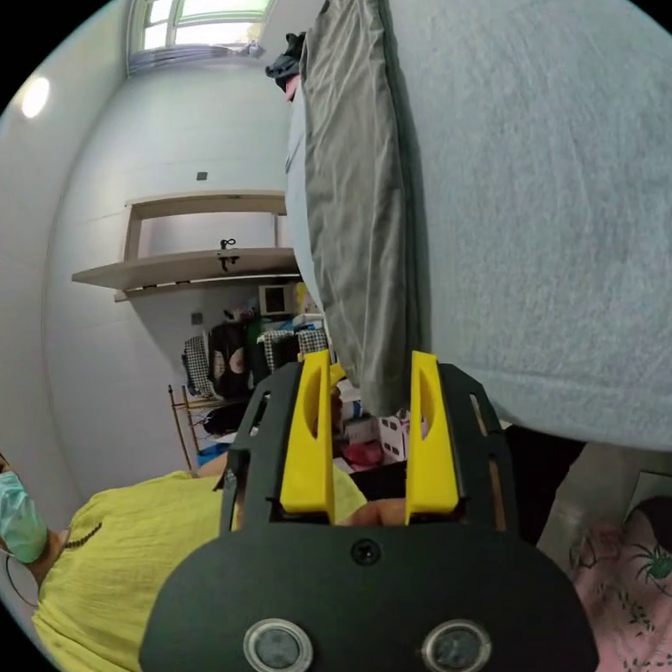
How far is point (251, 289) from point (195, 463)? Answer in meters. The straight-line distance between point (251, 289) and point (195, 463) is 2.46 m.
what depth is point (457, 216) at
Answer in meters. In this image, the depth of point (457, 216) is roughly 0.22 m.
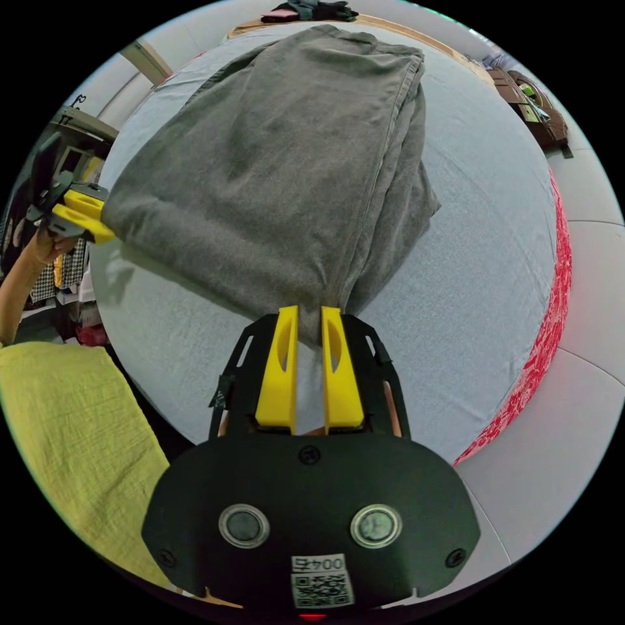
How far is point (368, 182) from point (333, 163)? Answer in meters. The straight-line distance between point (368, 182) and point (333, 163) is 0.06 m.
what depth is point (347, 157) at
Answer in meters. In this image, the depth of point (347, 157) is roughly 0.20 m.
